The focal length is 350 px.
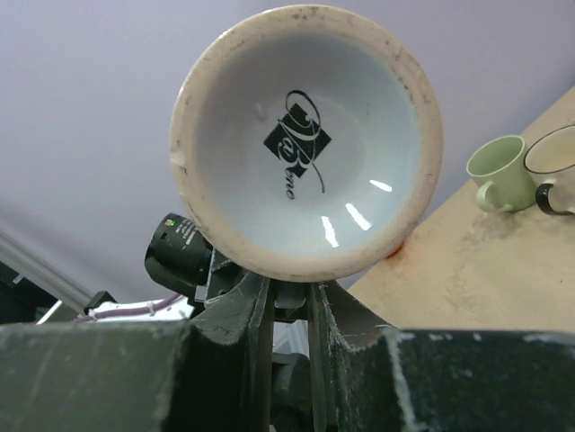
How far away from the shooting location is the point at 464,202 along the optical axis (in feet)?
2.140

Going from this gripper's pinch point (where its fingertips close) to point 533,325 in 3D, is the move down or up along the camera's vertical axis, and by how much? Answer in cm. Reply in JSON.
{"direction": "down", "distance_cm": 10.4}

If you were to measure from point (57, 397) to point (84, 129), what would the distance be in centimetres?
67.3

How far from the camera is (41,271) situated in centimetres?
63.0

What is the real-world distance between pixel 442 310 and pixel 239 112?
1.690 feet

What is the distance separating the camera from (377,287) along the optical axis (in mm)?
665

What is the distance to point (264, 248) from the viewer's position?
3.49 inches

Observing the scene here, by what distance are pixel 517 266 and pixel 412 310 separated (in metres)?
0.163

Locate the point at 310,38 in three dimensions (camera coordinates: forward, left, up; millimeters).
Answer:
(81, -4, 42)

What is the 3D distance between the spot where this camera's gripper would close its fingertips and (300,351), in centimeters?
58.1

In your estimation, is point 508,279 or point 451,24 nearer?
point 508,279

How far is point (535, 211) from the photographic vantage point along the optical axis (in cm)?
52.1

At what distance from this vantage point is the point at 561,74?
26.74 inches

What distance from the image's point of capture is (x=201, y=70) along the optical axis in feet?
0.262

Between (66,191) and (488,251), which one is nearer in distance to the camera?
(488,251)

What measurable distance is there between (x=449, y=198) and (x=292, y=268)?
26.77 inches

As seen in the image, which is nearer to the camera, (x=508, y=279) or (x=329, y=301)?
(x=329, y=301)

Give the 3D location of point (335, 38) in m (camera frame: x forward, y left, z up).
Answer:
(0.080, -0.009, 0.042)

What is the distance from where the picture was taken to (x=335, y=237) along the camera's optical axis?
0.301ft

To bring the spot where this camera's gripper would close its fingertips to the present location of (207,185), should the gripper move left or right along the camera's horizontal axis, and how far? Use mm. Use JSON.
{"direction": "left", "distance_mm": 20}

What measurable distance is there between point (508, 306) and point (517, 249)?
3.72 inches

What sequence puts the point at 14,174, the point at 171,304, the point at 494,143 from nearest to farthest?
the point at 171,304 < the point at 494,143 < the point at 14,174

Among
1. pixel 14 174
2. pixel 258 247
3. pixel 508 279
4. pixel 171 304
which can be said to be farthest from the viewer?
pixel 14 174

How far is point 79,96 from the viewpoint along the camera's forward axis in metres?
0.571

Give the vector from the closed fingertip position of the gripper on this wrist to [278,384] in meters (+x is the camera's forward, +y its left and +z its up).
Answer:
(0.275, 0.018, -0.179)

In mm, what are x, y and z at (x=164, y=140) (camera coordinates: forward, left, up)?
(614, 226, 140)

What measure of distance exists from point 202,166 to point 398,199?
4.9 centimetres
